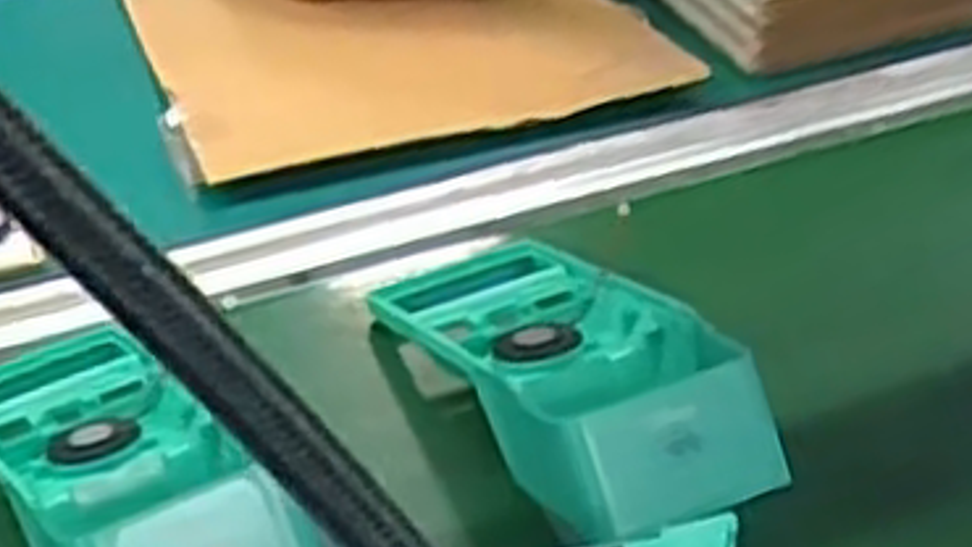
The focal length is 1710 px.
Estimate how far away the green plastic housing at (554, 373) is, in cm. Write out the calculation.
Edges: (370, 294), (788, 485)
Physical size ≈ 17.1 cm
Size in the image = √((788 − 370)² + (485 − 294)²) = 460 px
Depth = focal length × physical size ÷ size in the image = 1710 × 17.1 ÷ 460 = 63.6 cm
